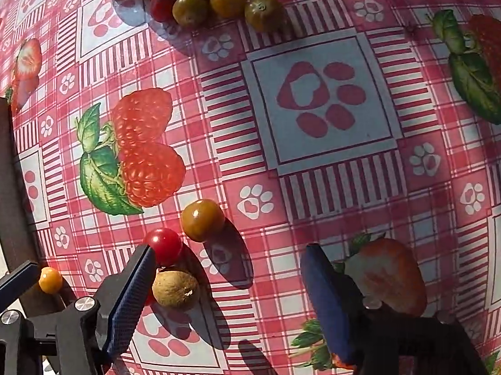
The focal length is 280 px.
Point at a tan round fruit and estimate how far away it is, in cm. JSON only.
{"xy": [175, 288], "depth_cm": 13.3}
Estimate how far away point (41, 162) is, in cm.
19.2
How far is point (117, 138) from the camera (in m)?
0.168
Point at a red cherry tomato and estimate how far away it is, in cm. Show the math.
Pixel: (163, 240)
Edges: (156, 229), (175, 262)
Apparent span = sqrt((175 - 156)**2 + (262 - 229)**2) = 38 px
Real span ~ 2.1 cm
Distance = focal length * real span / apparent span = 280 * 2.1 / 38 = 15.5 cm
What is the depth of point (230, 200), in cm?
14.7
